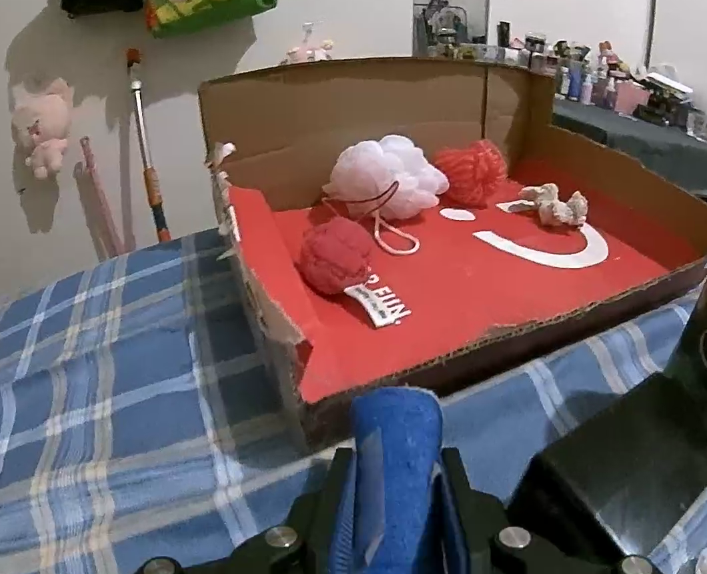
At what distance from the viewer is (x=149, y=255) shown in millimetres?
343

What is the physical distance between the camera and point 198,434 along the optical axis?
0.576 ft

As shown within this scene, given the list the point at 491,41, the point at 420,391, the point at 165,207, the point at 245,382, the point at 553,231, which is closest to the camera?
the point at 420,391

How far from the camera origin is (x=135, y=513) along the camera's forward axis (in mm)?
138

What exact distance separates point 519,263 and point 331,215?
17.3cm

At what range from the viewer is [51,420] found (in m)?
0.183

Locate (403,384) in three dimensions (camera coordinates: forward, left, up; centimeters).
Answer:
(15.5, -1.9, -3.8)

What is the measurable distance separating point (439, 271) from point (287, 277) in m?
0.104

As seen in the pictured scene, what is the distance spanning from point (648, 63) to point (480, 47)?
1091 millimetres

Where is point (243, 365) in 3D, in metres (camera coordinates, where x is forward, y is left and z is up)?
(0.213, 0.060, -0.041)

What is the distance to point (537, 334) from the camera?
17.4 centimetres

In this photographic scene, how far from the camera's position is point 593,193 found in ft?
1.199

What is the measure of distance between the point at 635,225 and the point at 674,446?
31.2cm

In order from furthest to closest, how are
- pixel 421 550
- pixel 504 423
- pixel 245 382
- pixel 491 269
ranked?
1. pixel 491 269
2. pixel 245 382
3. pixel 504 423
4. pixel 421 550

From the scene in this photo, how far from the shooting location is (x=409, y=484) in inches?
3.83

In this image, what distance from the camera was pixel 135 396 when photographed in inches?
7.74

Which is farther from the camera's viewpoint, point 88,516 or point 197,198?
point 197,198

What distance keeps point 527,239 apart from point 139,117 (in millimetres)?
976

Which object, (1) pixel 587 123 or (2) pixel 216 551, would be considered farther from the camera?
(1) pixel 587 123

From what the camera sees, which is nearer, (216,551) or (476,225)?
(216,551)

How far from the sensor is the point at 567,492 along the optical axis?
0.080 metres

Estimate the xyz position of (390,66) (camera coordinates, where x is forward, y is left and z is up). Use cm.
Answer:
(34.6, -2.9, 21.0)

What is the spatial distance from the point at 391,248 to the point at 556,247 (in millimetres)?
139
